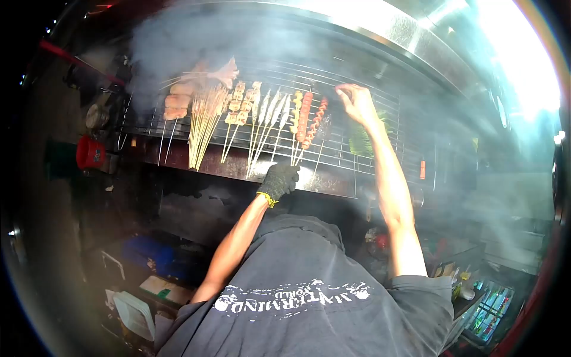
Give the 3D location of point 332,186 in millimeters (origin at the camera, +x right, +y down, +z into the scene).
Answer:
(196, 32, 758)

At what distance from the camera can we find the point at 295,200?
4.901 feet

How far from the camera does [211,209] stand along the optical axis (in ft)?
4.39

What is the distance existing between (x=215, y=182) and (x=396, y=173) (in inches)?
50.06

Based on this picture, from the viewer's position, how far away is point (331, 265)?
34.4 cm

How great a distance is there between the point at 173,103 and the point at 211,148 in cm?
25.5

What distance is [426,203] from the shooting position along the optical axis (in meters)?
0.74

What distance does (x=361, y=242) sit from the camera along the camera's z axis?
5.234 ft

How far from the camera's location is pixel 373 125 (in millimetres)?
396

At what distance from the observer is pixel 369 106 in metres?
0.39

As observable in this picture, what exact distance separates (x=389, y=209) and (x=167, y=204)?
153.3cm

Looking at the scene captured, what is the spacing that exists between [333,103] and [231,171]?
45.8 cm

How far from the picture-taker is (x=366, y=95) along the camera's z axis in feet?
1.27

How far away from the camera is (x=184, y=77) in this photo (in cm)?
50.2

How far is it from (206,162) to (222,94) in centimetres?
29.7

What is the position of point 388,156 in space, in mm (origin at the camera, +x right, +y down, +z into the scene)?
(243, -55, 388)

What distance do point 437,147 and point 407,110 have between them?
0.725 feet

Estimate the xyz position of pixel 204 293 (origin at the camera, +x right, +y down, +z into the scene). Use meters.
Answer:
(-0.163, 0.228, 0.285)
